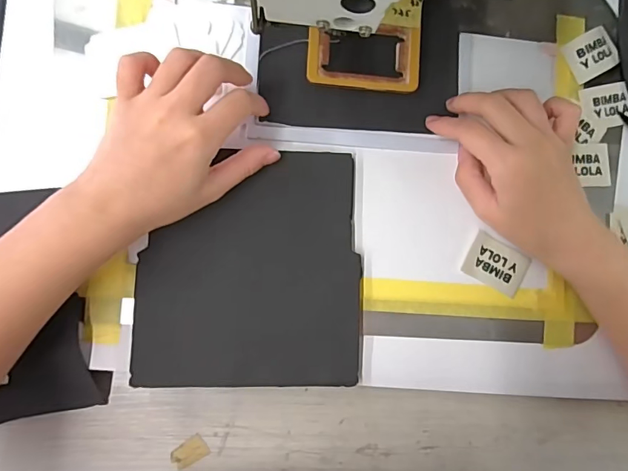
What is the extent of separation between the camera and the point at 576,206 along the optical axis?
0.284 meters

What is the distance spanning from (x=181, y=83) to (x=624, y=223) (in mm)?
339

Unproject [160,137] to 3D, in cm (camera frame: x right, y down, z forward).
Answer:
(-9.0, -5.8, 26.9)

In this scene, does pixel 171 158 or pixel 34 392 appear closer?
pixel 171 158

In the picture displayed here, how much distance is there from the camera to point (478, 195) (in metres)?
0.304

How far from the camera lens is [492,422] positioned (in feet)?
1.118

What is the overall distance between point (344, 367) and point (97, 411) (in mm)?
184

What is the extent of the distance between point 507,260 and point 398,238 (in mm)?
86

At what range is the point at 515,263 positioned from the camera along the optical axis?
32.4cm

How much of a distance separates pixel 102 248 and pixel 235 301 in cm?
9.2

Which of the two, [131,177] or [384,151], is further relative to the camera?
[384,151]

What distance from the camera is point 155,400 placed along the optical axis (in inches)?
13.33

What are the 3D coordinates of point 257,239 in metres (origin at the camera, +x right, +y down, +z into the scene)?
(-0.039, 0.003, 0.321)

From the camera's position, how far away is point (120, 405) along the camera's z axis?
1.121 ft

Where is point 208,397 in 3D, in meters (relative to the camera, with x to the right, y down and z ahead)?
(-0.076, 0.120, 0.335)

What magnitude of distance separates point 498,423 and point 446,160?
215mm

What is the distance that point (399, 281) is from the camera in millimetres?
325

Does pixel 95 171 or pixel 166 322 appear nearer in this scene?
pixel 95 171

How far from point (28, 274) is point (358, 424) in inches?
9.51

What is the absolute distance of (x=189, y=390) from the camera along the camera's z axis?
0.334 metres

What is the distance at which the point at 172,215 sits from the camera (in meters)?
0.295
